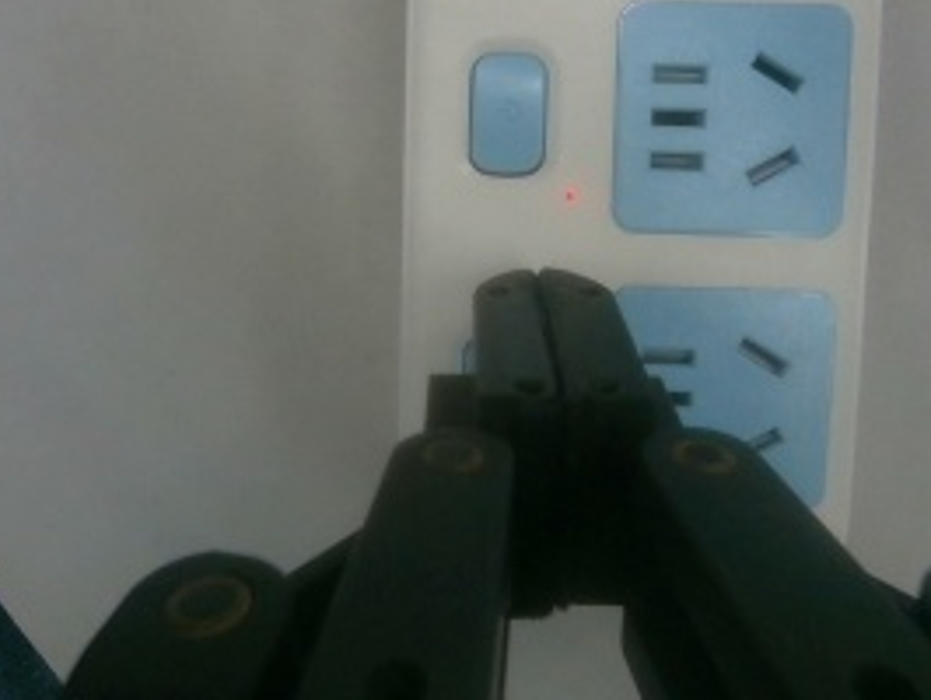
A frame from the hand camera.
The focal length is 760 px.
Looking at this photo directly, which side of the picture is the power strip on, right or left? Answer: Right.
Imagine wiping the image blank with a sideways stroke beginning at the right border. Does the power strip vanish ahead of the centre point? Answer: Yes.
